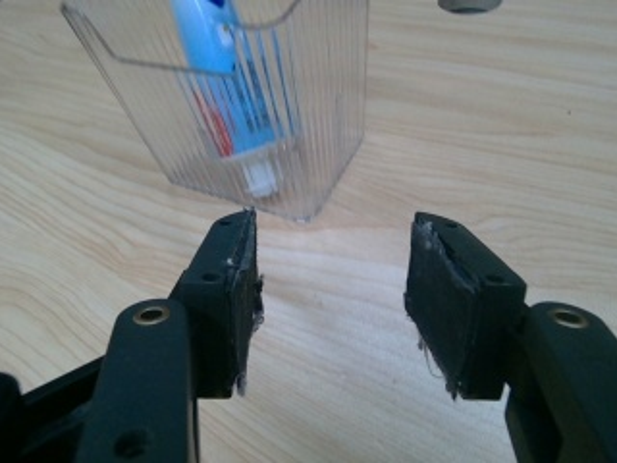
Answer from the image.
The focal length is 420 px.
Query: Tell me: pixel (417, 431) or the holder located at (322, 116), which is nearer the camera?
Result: Pixel (417, 431) is nearer the lens.
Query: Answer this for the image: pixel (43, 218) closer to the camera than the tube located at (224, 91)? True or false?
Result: false
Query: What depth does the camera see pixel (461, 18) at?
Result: 12.9 inches, roughly.
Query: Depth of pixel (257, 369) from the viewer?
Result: About 6.8 inches from the camera.
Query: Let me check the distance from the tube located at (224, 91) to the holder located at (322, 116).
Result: About 1.8 inches, straight-line.
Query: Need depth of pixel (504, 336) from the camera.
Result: Close to 3.0 inches.
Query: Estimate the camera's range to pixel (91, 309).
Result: Around 7.9 inches.
